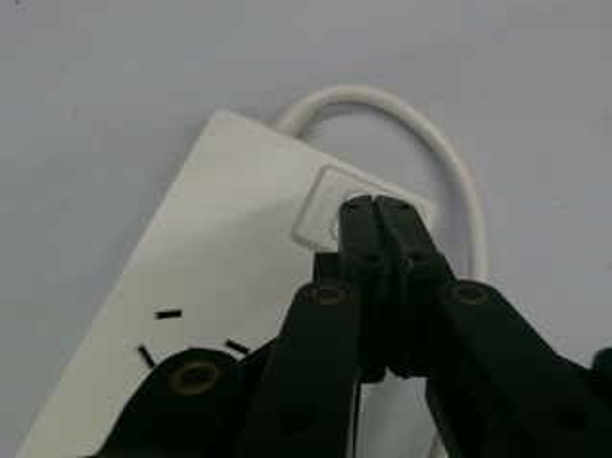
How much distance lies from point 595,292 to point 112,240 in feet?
0.617

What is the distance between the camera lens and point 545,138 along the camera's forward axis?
17.0cm

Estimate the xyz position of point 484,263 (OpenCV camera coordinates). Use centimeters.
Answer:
(6.2, 1.2, 13.9)

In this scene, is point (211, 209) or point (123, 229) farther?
point (123, 229)

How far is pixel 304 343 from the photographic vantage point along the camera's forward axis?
0.063 m

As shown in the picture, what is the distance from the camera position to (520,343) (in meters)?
0.060

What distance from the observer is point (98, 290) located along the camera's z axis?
0.157 meters

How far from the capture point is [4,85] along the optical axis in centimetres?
17.5

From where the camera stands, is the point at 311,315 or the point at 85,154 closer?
the point at 311,315

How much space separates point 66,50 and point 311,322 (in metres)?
0.173

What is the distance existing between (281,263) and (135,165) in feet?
0.249

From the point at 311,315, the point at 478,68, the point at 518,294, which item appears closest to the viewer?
the point at 311,315

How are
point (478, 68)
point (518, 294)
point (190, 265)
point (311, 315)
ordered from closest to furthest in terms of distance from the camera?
1. point (311, 315)
2. point (190, 265)
3. point (518, 294)
4. point (478, 68)

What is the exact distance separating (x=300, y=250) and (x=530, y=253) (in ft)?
0.310

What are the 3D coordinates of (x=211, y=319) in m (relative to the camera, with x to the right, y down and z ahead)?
(-0.028, 0.028, 0.130)

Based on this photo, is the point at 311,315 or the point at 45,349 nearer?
the point at 311,315

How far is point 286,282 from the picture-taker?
0.133 meters

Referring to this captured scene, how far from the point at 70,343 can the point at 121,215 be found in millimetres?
48

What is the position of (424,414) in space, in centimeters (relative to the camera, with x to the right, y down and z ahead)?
(4.3, 6.7, 14.6)

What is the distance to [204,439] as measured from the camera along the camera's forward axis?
5.1 cm

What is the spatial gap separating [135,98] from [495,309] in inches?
6.32

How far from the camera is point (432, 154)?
0.551ft

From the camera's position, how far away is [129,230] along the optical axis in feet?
0.532
